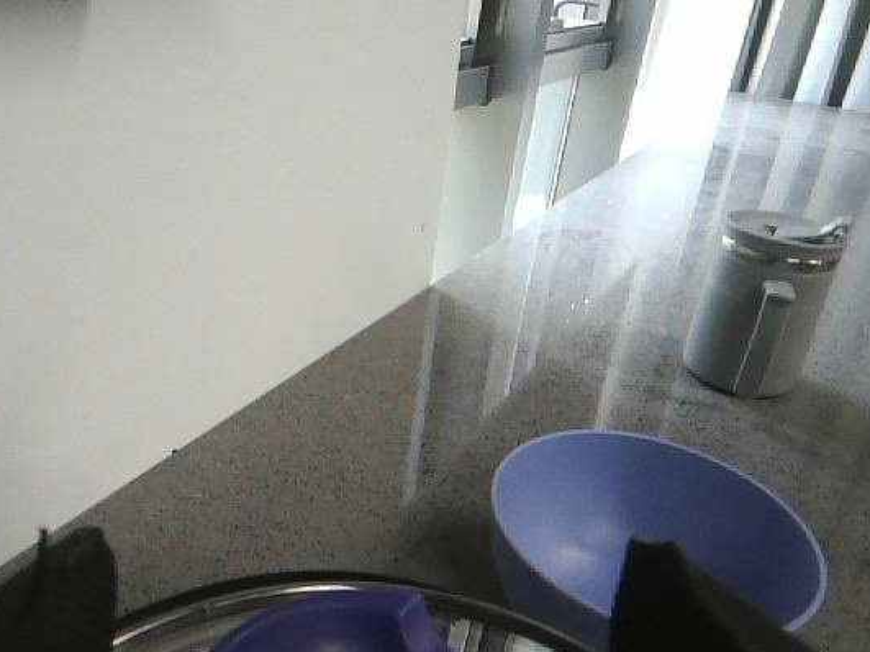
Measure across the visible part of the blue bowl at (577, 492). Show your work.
Physical size ≈ 14.5 cm
Opposite edges: (495, 553), (796, 516)
Size in pixels = √((796 - 495)² + (553 - 516)²) = 303 px
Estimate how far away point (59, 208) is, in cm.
35.6
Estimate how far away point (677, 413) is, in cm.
59.4
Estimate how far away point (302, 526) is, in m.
0.45
